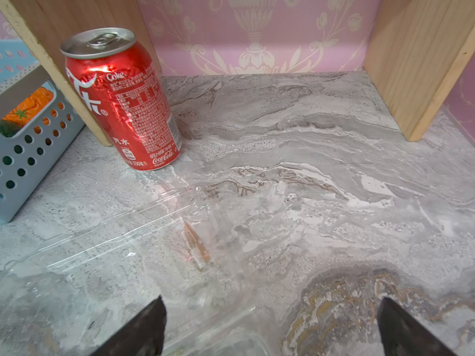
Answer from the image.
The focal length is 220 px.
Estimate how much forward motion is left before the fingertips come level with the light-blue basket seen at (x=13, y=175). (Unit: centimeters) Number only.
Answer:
12.6
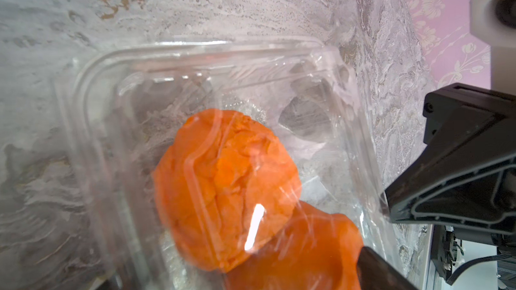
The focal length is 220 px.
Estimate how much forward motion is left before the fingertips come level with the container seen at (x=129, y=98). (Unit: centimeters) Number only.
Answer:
5.1
